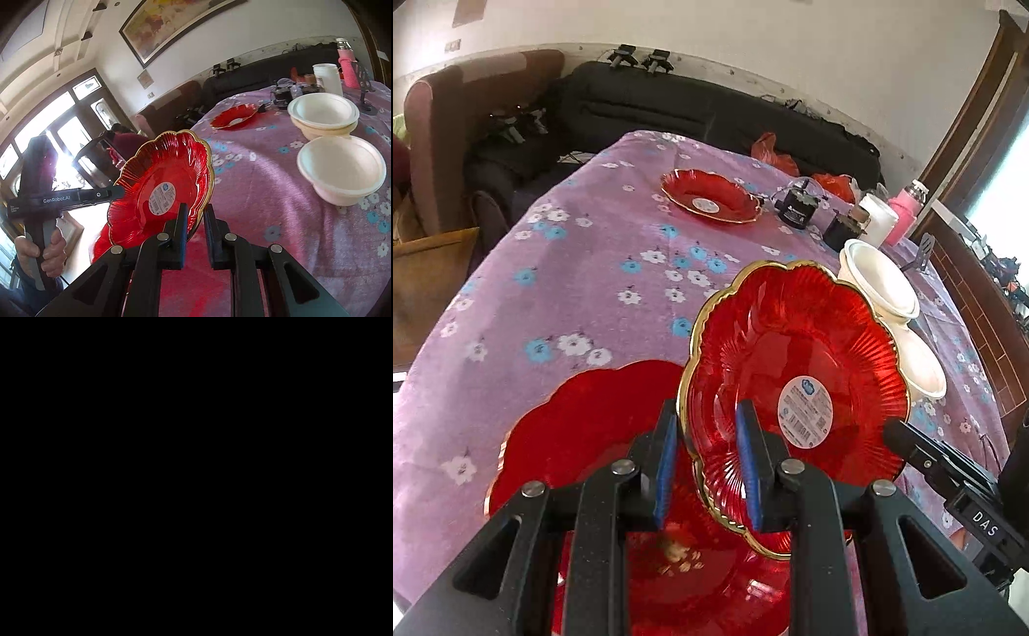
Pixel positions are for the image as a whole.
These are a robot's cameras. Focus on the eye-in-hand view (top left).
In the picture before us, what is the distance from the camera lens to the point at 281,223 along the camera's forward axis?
0.15 metres

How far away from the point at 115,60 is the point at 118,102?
3.564 ft

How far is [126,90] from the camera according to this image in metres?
2.61

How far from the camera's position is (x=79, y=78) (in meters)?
2.16

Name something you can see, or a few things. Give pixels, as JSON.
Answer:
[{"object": "white cup", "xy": [328, 75]}, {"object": "pink bottle", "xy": [348, 66]}]

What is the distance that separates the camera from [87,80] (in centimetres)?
234.1

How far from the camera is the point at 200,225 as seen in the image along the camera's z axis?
219 millimetres

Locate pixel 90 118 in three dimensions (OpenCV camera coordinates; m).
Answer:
(-2.151, -1.035, 2.498)

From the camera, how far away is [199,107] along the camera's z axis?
1710mm

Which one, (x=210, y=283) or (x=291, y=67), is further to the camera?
(x=291, y=67)

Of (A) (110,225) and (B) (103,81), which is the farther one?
(B) (103,81)

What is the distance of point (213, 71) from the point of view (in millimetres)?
1533

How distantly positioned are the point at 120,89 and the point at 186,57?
183.9 cm

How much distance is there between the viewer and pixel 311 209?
13.6 cm

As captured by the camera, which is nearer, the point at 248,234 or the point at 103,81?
the point at 248,234

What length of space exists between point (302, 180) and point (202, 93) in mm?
1788

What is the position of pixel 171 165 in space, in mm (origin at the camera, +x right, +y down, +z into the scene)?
(-28, -4, 200)

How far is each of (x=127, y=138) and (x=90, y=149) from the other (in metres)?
0.77
